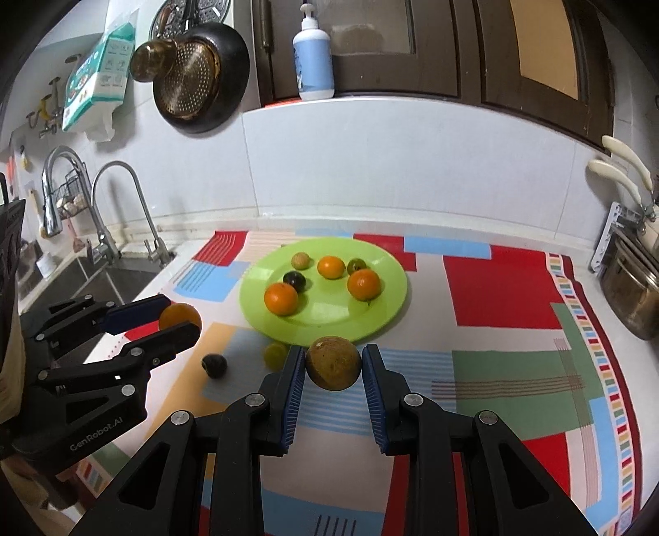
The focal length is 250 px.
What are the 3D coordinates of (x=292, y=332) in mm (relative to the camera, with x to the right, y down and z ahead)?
(-44, 52, 267)

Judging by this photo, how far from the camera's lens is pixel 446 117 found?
11.30 inches

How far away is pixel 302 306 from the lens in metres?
0.311

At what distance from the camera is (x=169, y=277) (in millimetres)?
400

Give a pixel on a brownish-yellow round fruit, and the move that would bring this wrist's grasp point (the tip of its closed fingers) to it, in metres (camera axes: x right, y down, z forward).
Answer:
(334, 363), offset (-0.001, -0.002, -0.024)

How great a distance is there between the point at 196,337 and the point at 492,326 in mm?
306

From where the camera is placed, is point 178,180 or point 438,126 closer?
point 438,126

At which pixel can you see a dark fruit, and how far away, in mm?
(214,365), 228 mm

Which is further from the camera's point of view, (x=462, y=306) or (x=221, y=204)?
(x=221, y=204)

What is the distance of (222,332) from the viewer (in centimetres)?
28.8

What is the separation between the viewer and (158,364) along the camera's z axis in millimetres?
107

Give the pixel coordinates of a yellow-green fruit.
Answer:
(275, 353)

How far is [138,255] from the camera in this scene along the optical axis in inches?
20.04

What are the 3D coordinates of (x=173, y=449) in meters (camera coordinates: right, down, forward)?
(-0.042, 0.044, 0.047)

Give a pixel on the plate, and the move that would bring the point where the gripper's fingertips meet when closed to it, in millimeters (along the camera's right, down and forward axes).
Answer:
(330, 316), offset (-5, 1, 166)

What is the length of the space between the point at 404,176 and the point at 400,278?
6.70 inches

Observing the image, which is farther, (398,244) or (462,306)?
(398,244)

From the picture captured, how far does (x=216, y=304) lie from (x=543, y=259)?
1.799ft

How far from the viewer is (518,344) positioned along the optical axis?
0.237 meters

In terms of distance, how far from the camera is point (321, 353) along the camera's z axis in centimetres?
10.8

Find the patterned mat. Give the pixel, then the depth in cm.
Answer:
[503, 289], 31.0 cm

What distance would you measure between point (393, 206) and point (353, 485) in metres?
0.387
